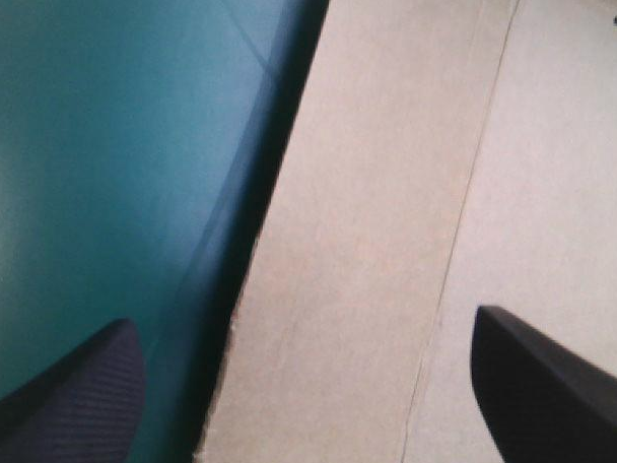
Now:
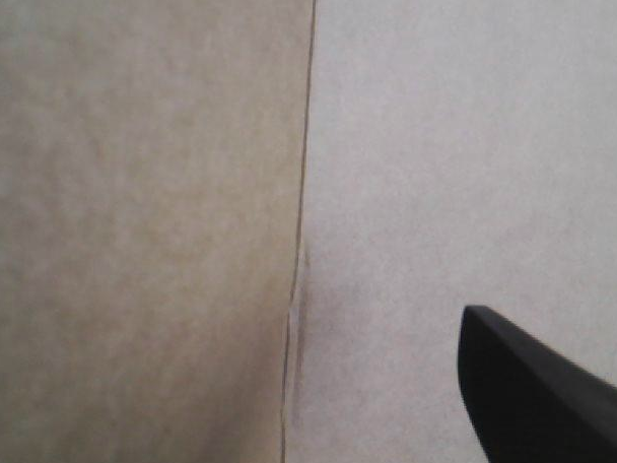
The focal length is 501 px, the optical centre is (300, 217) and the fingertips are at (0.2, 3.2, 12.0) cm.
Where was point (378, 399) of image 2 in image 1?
[475, 445]
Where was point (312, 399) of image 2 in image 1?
[428, 423]
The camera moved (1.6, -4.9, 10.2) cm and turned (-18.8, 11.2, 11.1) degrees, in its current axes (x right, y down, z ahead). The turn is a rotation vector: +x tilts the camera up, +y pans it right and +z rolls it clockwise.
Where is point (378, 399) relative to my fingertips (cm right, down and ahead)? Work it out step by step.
In image 1: (475, 445)
Lens distortion: small
With the camera's turn undone = (475, 445) rotated by (18.8, -11.2, -11.1) degrees = (382, 237)
Parallax in y = 237 − 399 = -162 px
Pixels from centre = 237 − 217 = 20 px
Depth = (focal length × move down − pixels from centre × move ahead) ÷ parallax = (501 × (-4.9) − 20 × 10.2) ÷ (-162) = (-2454.9 − 204) ÷ (-162) = -2658.9 ÷ (-162) = 16.4 cm
Right of the camera = (x − centre x) × depth ÷ focal length = (378 − 300) × 16.4 ÷ 501 = 2.6 cm
Down from the camera = (y − centre y) × depth ÷ focal length = (399 − 217) × 16.4 ÷ 501 = 6.0 cm
Offset = (right, down, depth) − fingertips = (2.6, 6.0, 16.4) − (0.2, 3.2, 12.0) = (2.4, 2.8, 4.4) cm
Would the fingertips close on that exact spot? no
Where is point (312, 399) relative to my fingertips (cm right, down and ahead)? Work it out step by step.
In image 1: (428, 423)
Lens distortion: small
With the camera's turn undone = (428, 423) rotated by (18.8, -11.2, -11.1) degrees = (340, 229)
Parallax in y = 229 − 399 = -170 px
Pixels from centre = 229 − 217 = 12 px
Depth = (focal length × move down − pixels from centre × move ahead) ÷ parallax = (501 × (-4.9) − 12 × 10.2) ÷ (-170) = (-2454.9 − 122.4) ÷ (-170) = -2577.3 ÷ (-170) = 15.2 cm
Right of the camera = (x − centre x) × depth ÷ focal length = (312 − 300) × 15.2 ÷ 501 = 0.4 cm
Down from the camera = (y − centre y) × depth ÷ focal length = (399 − 217) × 15.2 ÷ 501 = 5.5 cm
Offset = (right, down, depth) − fingertips = (0.4, 5.5, 15.2) − (0.2, 3.2, 12.0) = (0.2, 2.3, 3.2) cm
Would the fingertips close on that exact spot? no
